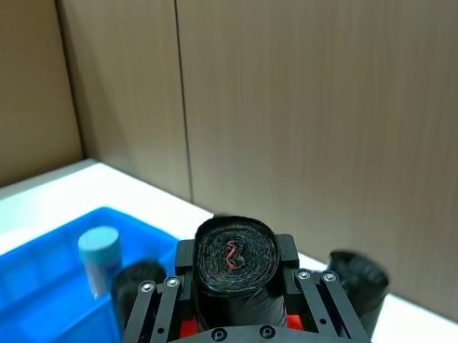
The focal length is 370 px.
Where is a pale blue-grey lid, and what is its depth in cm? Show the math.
Pixel: (100, 244)
Edges: (78, 244), (119, 244)
Size in pixels = 119 - 78 = 41 px
Actual size: about 4.9 cm
Depth = focal length * actual size / size in pixels = 370 * 4.9 / 41 = 44.2 cm
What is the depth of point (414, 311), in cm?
43.8
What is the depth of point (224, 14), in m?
0.526
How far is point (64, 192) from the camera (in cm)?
76.7
